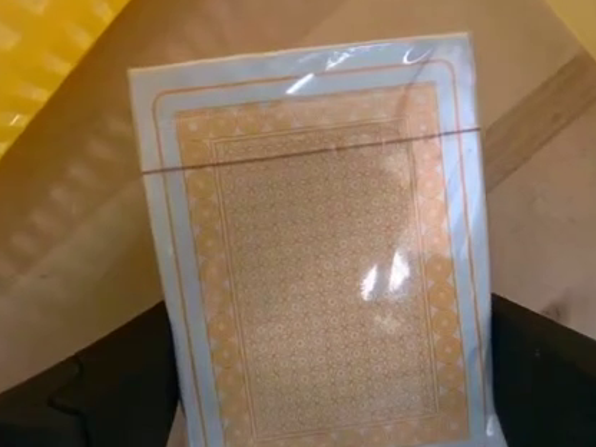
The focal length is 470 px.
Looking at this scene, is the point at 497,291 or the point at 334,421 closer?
the point at 334,421

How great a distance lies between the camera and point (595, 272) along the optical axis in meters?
0.11

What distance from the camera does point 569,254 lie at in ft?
0.37

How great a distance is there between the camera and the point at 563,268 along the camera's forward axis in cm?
11.2

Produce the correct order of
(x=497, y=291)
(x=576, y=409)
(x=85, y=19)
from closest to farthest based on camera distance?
(x=576, y=409), (x=85, y=19), (x=497, y=291)

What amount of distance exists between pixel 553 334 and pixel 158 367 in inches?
2.77

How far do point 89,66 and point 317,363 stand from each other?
79mm

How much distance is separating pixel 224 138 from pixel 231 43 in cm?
3.2

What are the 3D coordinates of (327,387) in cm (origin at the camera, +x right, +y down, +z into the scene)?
(0.5, 3.0, 8.6)

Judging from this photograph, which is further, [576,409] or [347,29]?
[347,29]

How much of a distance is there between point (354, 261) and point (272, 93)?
33 millimetres

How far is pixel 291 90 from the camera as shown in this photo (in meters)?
0.08

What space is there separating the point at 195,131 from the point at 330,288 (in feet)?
0.12

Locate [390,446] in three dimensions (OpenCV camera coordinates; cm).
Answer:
(1.7, 4.2, 8.7)

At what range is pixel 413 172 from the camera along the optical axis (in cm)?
8.4

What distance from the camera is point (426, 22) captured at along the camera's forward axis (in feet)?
0.34

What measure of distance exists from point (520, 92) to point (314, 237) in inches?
2.47

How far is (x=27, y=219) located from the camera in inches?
3.98

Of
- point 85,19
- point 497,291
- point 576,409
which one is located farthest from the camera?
point 497,291

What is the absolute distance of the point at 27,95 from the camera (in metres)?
0.09

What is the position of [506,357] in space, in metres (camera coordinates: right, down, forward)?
(0.039, 0.025, 0.087)

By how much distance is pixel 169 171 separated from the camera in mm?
80
